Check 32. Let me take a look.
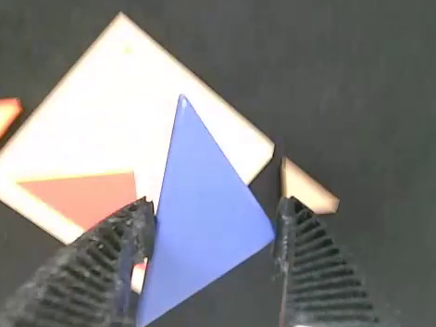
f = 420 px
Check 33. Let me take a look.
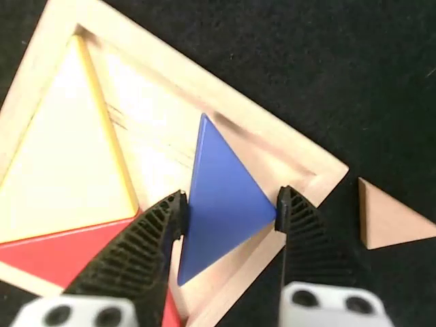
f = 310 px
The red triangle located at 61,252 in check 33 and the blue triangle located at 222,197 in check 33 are 3 inches apart.
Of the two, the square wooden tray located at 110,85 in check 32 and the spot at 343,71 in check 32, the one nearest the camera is the square wooden tray located at 110,85 in check 32.
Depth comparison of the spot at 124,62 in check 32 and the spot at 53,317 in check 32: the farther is the spot at 124,62 in check 32.
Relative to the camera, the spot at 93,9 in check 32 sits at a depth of 9 inches.
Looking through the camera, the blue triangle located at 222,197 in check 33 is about 5 inches away.
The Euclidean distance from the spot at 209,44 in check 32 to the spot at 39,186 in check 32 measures 5 inches.
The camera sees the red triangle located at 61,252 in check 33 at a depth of 5 inches.
